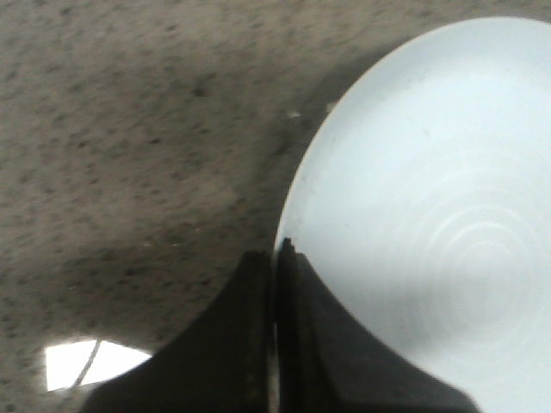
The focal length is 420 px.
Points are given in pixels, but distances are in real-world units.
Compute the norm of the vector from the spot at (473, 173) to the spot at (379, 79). Roughly 2.1 in
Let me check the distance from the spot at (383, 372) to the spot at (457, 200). Roughly 4.5 in
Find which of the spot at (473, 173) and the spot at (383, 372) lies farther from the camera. The spot at (473, 173)
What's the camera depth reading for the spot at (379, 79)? Roughly 6.1 in
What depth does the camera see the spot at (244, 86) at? Roughly 6.3 in
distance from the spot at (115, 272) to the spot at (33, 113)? Roughly 2.5 in
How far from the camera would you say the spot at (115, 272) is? Roughly 5.8 in
